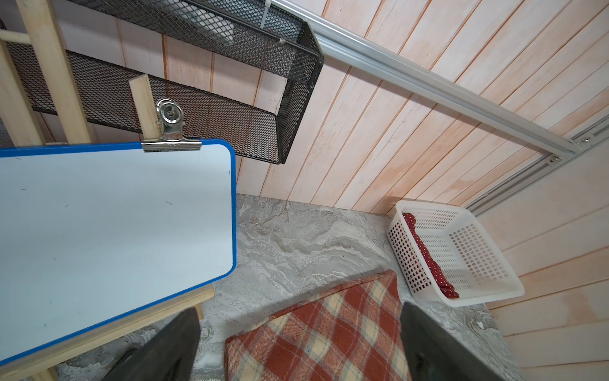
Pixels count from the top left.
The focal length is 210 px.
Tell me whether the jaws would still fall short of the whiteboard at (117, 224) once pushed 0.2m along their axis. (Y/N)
N
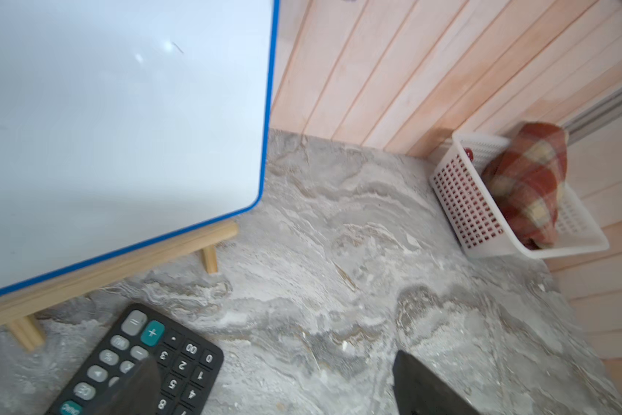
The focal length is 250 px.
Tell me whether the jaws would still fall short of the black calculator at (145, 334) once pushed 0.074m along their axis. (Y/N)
Y
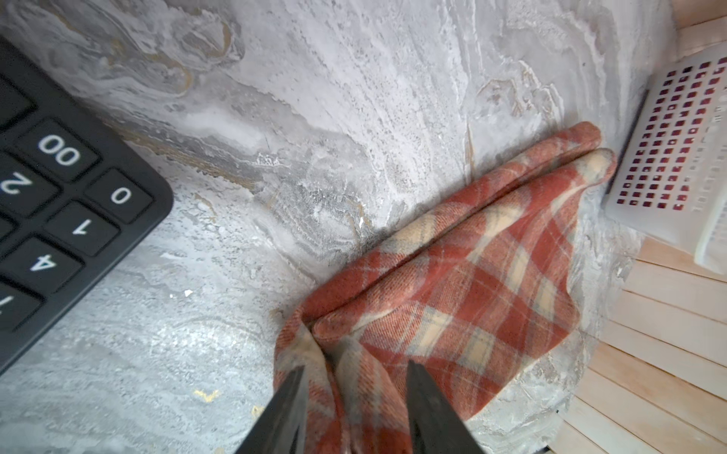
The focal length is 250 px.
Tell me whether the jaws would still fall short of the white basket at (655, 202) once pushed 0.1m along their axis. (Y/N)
Y
